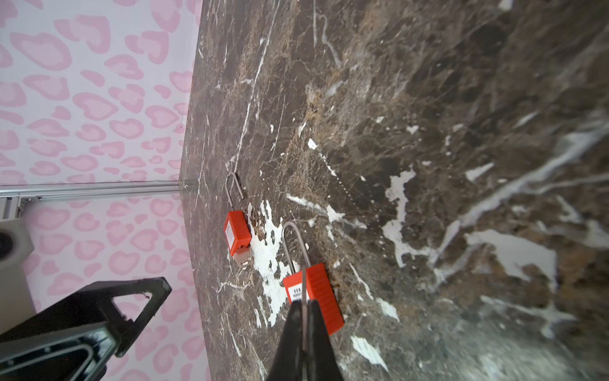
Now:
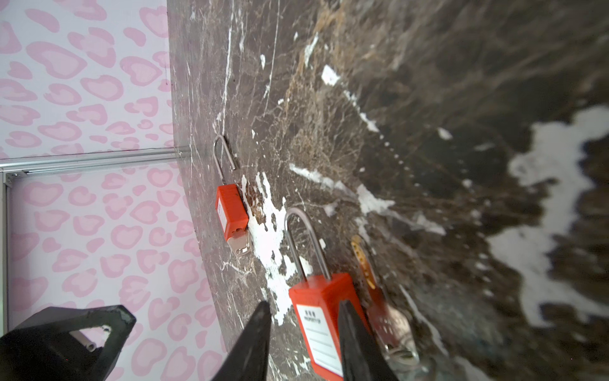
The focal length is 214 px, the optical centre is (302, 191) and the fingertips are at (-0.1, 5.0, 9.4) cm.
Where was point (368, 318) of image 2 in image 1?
[334, 292]
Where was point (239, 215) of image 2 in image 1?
[244, 234]
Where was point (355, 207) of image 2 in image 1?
[326, 219]
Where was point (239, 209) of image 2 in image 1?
[244, 229]
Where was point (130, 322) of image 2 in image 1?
[168, 290]
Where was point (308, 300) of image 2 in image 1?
[297, 280]
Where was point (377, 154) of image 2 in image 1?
[336, 188]
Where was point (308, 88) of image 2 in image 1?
[299, 149]
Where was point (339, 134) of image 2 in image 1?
[317, 176]
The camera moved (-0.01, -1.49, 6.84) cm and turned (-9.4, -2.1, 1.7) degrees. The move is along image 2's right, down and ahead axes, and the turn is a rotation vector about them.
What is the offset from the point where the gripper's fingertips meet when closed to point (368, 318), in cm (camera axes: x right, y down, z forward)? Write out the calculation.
Same point in image 1: (334, 292)
Lens distortion: small
Without the rotation = (334, 292) rotated by (9.4, 2.1, -1.7) degrees = (342, 251)
Parallax in y = 251 - 318 = -67 px
Pixels from centre = 251 - 191 = 60 px
Depth = (focal length · move down - pixels from centre · move ahead) / parallax = (214 · (-1.49) - 60 · 6.84) / (-67) = (-318.86 - 410.4) / (-67) = -729.26 / (-67) = 10.9 cm
Right of the camera ≈ 3.3 cm
Down from the camera ≈ 6.1 cm
Offset = (right, down, depth) - fingertips = (3.3, 6.1, 10.9) - (-0.1, 5.0, 9.4) = (3.4, 1.1, 1.5) cm
Is that point where the fingertips would close? maybe
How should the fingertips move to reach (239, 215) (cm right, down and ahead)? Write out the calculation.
Same point in image 1: (244, 234)
Lens distortion: small
Without the rotation = (244, 234) rotated by (9.4, 2.1, -1.7) degrees = (254, 200)
Parallax in x = 254 - 239 = 15 px
Pixels from centre = 254 - 302 = -48 px
Depth = (focal length · move right - pixels from centre · move ahead) / parallax = (214 · (-0.01) - (-48) · 6.84) / 15 = (-2.14 - (-328.32)) / 15 = 326.18 / 15 = 21.7 cm
Right of the camera ≈ -6.5 cm
Down from the camera ≈ 2.3 cm
Offset = (right, down, depth) - fingertips = (-6.5, 2.3, 21.7) - (-0.1, 5.0, 9.4) = (-6.4, -2.7, 12.3) cm
Is that point where the fingertips would close? no
